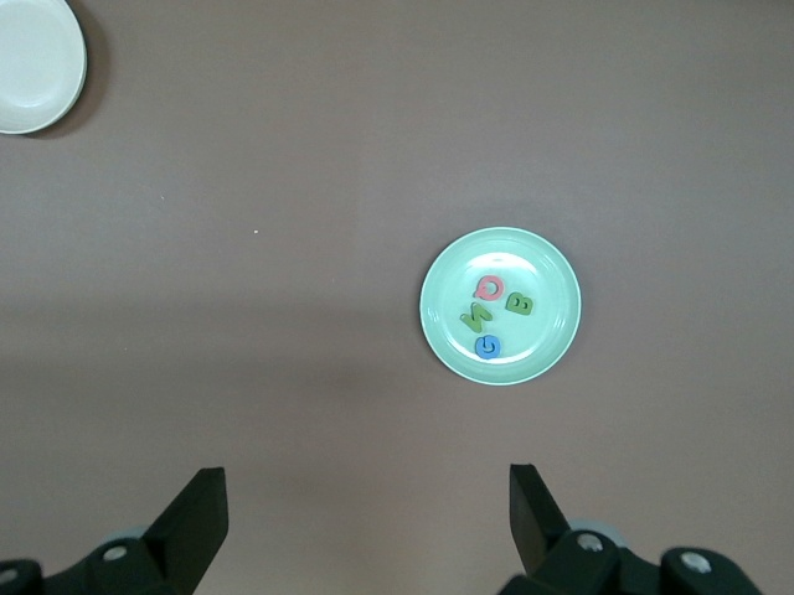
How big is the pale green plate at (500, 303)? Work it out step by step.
Physical span: about 19.8 cm
Edges: (419, 306), (579, 306)
Span in pixels = 579 - 419 = 160 px
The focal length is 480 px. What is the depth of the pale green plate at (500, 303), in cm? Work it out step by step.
Distance = focal length * physical span / span in pixels = 480 * 19.8 / 160 = 59.4 cm
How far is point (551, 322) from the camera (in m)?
0.61
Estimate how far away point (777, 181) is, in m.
0.58
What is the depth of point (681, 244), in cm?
59.7
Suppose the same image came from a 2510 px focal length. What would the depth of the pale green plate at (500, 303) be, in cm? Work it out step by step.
Distance = focal length * physical span / span in pixels = 2510 * 19.8 / 160 = 310.6 cm
